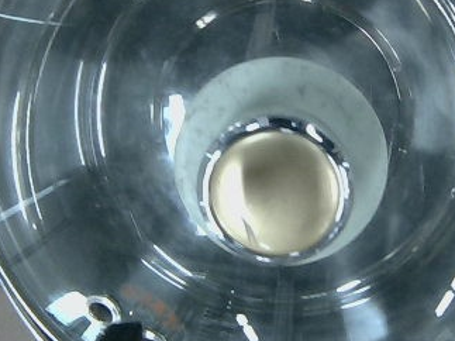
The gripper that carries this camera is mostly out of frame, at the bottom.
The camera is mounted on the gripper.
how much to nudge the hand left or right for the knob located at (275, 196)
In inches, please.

That's 0.6 in to the left.

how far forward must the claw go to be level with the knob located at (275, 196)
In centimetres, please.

About 2.6 cm, forward only.

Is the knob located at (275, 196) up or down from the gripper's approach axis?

You'd move up.

